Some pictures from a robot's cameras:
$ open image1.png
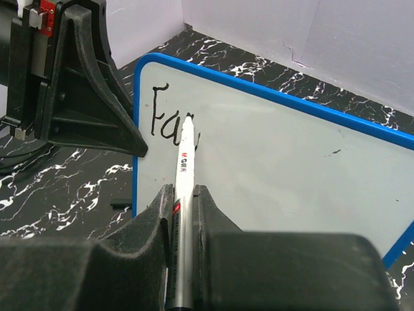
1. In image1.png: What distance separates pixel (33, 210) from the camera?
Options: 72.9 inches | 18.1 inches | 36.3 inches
18.1 inches
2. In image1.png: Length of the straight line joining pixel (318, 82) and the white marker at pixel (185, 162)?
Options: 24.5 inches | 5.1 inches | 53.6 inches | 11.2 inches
24.5 inches
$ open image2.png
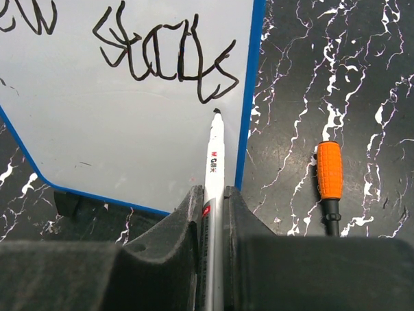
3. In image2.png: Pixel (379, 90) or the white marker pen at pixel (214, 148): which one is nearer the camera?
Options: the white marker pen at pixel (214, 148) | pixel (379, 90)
the white marker pen at pixel (214, 148)
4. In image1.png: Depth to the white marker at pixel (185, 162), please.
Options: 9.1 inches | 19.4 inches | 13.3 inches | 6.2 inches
6.2 inches
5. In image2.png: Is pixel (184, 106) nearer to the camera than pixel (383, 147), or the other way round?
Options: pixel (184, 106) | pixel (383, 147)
pixel (184, 106)
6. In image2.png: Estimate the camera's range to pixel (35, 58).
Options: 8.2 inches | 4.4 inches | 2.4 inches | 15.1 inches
8.2 inches
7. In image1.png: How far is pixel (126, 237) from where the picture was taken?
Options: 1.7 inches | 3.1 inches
3.1 inches
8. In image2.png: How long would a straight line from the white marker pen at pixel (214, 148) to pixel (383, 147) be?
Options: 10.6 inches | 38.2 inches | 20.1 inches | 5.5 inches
10.6 inches
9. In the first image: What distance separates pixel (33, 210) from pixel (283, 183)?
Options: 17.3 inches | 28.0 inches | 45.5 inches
17.3 inches
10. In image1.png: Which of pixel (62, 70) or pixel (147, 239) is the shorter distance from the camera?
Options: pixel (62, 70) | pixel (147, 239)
pixel (147, 239)
